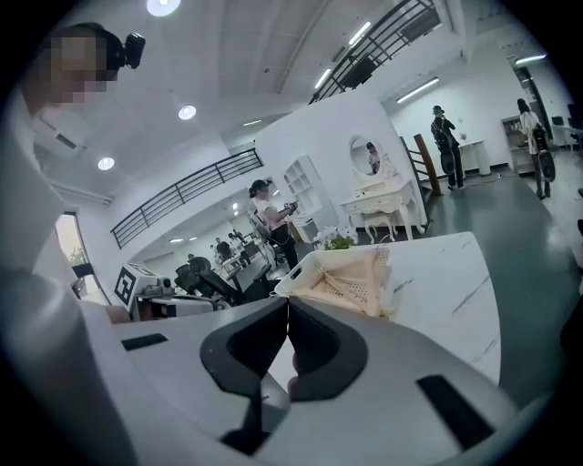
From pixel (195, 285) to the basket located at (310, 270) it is 254 cm.
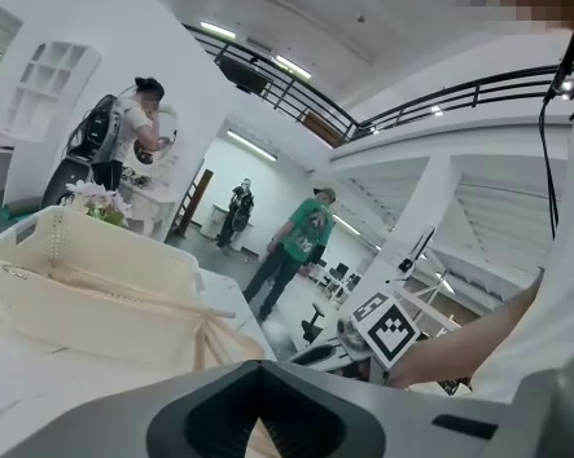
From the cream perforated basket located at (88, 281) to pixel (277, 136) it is 386 cm.
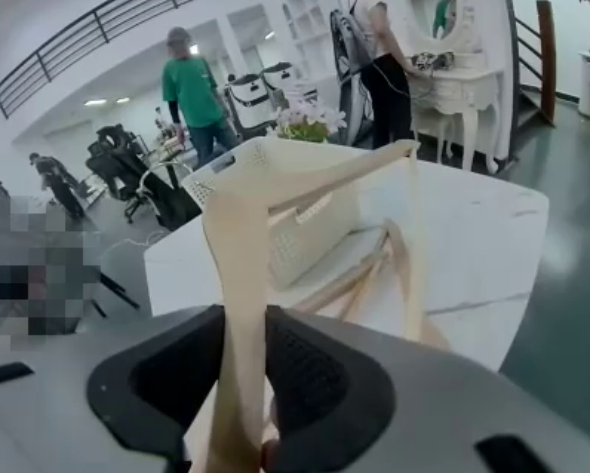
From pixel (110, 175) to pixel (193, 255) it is 262 cm.
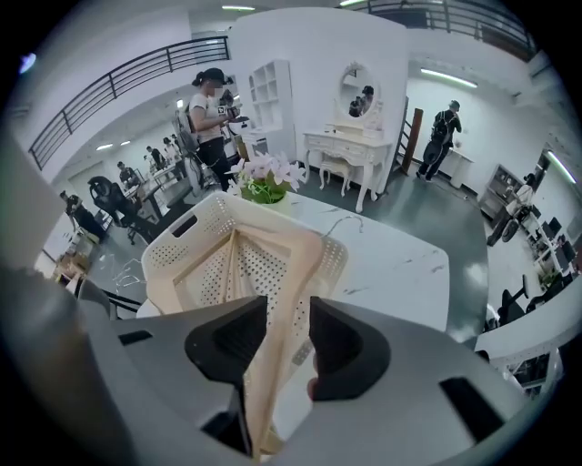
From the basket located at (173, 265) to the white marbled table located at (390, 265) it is 55 cm.
